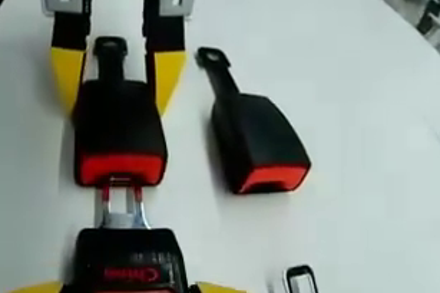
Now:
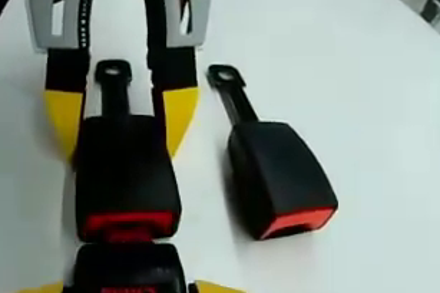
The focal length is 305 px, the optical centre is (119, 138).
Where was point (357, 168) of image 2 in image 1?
[333, 146]
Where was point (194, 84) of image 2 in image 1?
[181, 48]
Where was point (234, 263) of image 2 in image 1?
[215, 214]
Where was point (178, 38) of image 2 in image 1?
[169, 7]
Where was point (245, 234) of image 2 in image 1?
[225, 189]
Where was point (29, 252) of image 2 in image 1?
[28, 193]
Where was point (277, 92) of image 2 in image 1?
[260, 75]
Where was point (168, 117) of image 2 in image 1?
[158, 75]
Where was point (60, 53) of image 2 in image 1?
[66, 17]
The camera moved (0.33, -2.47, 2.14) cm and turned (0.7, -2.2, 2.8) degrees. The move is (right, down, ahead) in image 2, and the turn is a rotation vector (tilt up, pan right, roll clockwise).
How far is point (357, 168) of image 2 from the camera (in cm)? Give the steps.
Match in image 1: (333, 146)
Lens distortion: too large to triangulate
Depth ≈ 19.2 cm
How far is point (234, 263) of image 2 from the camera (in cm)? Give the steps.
Match in image 1: (215, 214)
Lens distortion: too large to triangulate
Depth ≈ 15.0 cm
